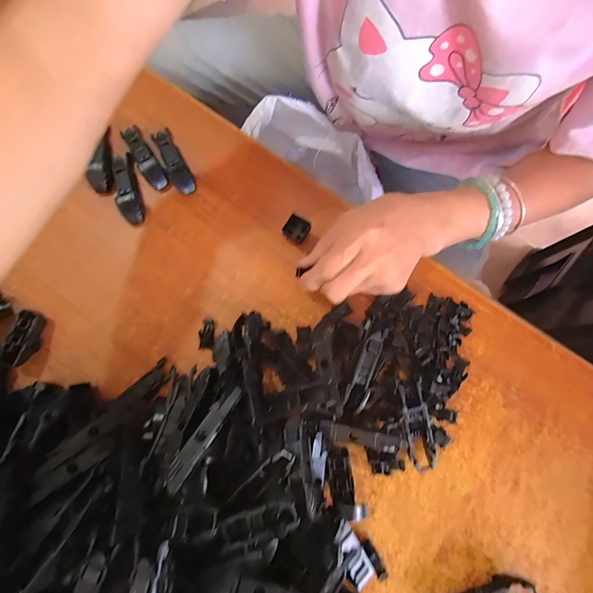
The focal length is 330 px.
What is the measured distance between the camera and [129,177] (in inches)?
11.84

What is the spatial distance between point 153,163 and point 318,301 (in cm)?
20.1

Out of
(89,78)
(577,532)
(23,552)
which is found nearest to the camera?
(89,78)

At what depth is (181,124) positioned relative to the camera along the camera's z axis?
1.060 feet

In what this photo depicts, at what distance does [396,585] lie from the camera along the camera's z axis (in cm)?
24.3

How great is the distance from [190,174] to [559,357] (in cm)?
35.9

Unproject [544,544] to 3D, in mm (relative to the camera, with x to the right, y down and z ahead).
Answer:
(185, 185, 244)

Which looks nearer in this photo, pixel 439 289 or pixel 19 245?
pixel 19 245

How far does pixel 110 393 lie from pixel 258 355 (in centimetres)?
12.9

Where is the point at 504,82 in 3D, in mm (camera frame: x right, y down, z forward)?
(142, -147, 224)

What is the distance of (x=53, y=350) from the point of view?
285mm

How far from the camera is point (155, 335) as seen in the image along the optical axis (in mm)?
283

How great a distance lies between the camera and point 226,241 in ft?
0.971

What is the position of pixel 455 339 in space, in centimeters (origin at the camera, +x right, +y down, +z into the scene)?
(13.1, 3.6, 26.9)

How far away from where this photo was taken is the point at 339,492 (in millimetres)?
240

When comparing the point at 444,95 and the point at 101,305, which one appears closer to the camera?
the point at 444,95

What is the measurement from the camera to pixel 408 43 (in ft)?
0.764

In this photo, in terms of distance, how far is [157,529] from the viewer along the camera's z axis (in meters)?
0.213

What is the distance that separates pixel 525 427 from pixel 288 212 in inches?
10.45

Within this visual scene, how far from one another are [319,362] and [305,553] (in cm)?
12.5

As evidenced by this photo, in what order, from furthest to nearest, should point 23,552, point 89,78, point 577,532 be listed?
point 577,532
point 23,552
point 89,78

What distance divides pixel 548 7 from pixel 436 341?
0.216m

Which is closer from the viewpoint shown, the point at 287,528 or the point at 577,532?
the point at 287,528
